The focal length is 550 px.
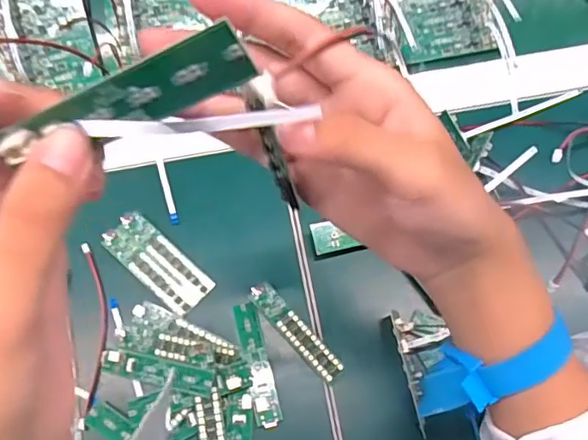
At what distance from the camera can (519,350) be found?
9.93 inches

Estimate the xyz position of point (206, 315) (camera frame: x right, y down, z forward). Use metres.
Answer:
(-0.062, 0.068, 0.386)

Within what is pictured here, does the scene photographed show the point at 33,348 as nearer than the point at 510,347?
Yes

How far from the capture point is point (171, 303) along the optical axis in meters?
0.388

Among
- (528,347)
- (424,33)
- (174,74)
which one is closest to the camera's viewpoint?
(174,74)

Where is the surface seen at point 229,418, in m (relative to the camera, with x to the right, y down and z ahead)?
(-0.043, 0.132, 0.360)

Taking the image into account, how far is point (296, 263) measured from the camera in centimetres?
40.3

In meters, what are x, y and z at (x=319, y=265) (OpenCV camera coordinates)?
(0.019, 0.034, 0.403)

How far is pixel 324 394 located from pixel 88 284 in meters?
0.186

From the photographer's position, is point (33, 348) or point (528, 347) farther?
point (528, 347)

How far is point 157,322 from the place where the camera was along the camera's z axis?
14.96 inches

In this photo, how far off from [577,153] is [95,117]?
1.336 ft

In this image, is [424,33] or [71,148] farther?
[424,33]

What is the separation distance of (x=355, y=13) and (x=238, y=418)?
0.341 meters

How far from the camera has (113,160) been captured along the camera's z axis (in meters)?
0.405

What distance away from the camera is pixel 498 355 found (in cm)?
25.5

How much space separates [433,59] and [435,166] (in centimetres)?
29.8

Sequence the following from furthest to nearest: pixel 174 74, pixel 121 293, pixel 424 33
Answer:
1. pixel 424 33
2. pixel 121 293
3. pixel 174 74

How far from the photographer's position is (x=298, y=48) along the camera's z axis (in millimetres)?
205

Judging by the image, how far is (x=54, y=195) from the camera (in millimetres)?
144

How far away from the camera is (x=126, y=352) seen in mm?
370

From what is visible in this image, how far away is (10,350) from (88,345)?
0.260 m

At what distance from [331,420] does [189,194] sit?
0.627 ft
